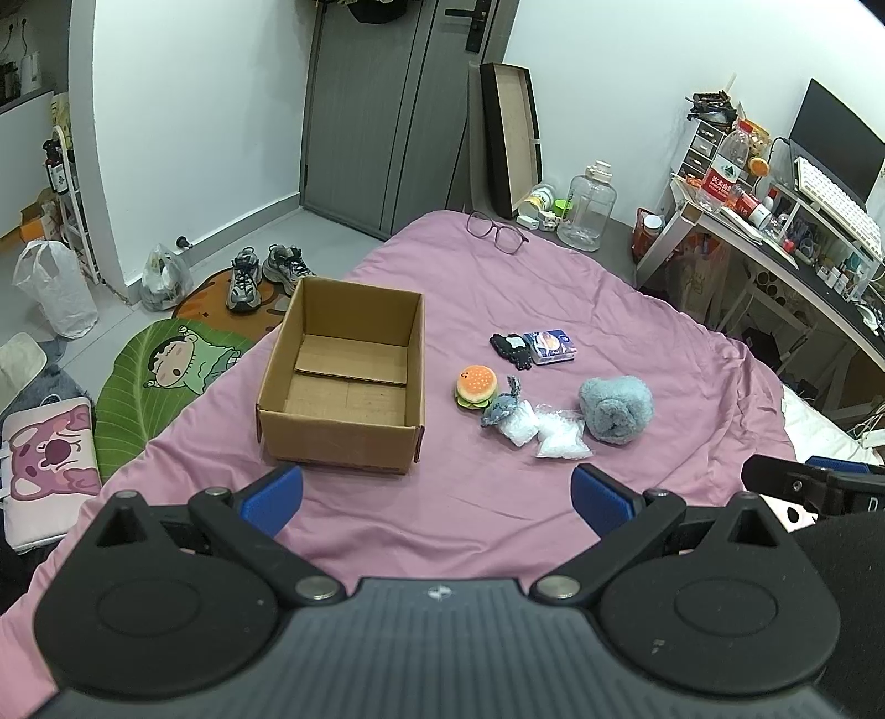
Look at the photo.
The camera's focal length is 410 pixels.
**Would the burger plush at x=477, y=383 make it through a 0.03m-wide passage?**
No.

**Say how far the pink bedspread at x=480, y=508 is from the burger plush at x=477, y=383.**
Roughly 0.158m.

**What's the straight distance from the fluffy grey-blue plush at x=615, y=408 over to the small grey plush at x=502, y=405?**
Roughly 0.138m.

